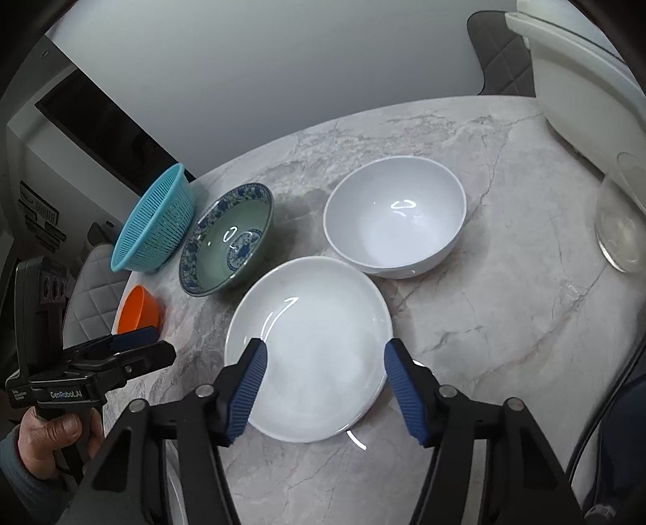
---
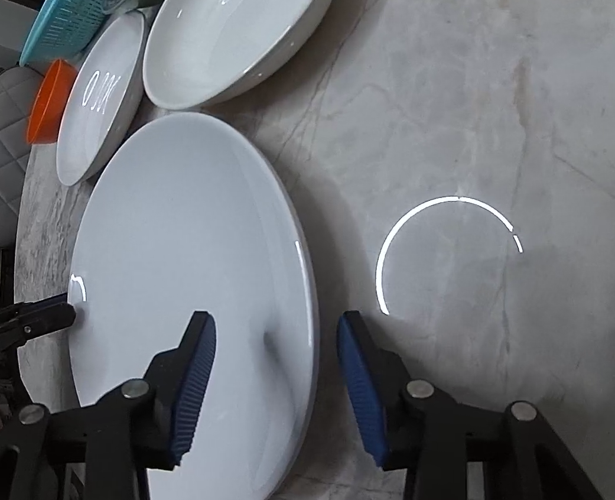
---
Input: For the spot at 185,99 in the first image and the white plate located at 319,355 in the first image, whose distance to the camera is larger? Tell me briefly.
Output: The farther one is the spot at 185,99 in the first image.
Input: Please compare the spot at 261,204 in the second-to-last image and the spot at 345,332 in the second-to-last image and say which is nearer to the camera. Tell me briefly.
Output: The spot at 345,332 in the second-to-last image is closest.
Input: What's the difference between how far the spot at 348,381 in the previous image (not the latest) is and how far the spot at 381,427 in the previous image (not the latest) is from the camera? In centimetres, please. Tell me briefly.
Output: Just about 2.7 centimetres.
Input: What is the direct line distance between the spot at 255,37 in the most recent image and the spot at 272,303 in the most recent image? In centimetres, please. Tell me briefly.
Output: ~14.9 centimetres
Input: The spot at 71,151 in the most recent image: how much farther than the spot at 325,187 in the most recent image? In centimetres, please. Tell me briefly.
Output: The spot at 71,151 in the most recent image is farther by 15.7 centimetres.
